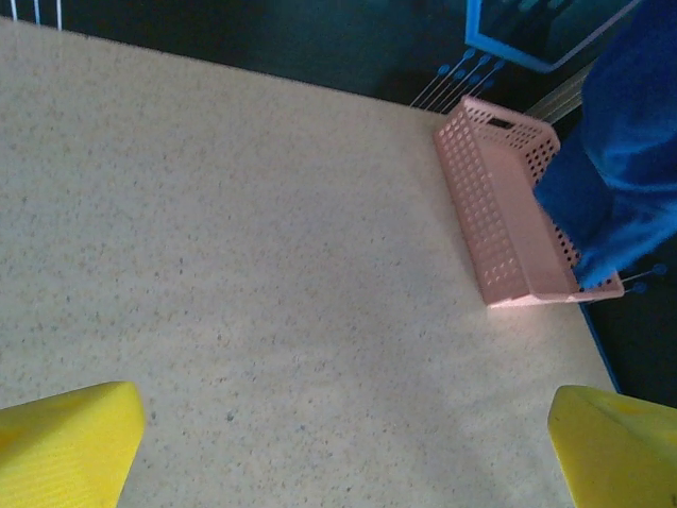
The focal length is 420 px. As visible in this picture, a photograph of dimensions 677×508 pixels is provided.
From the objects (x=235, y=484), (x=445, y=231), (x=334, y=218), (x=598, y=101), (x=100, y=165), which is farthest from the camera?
(x=445, y=231)

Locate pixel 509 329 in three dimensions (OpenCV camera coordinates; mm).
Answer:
(253, 112, 609)

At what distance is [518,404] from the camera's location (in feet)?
1.832

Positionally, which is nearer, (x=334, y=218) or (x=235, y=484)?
(x=235, y=484)

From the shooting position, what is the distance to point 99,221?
14.87 inches

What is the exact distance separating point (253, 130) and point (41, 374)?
33.9 cm

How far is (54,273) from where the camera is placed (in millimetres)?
343

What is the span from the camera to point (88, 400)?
80 mm

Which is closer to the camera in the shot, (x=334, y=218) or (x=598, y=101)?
(x=598, y=101)

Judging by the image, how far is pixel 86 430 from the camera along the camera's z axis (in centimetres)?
7.6

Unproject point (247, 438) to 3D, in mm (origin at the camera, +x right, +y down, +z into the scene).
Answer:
(-82, 165, 369)

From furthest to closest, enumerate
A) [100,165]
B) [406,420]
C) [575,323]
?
1. [575,323]
2. [406,420]
3. [100,165]

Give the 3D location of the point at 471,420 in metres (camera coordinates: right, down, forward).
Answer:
(0.163, 0.205, 0.506)

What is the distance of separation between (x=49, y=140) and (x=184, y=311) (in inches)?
8.03

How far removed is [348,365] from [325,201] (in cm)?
20.4

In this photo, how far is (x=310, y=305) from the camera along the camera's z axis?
0.456 m

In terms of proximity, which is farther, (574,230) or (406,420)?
(406,420)

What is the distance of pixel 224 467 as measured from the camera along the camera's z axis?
13.81 inches

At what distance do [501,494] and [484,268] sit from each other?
0.290 m

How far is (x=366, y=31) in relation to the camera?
0.535 m

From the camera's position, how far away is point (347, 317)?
0.474 metres

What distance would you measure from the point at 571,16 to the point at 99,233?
0.682 metres

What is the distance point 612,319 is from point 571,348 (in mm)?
115
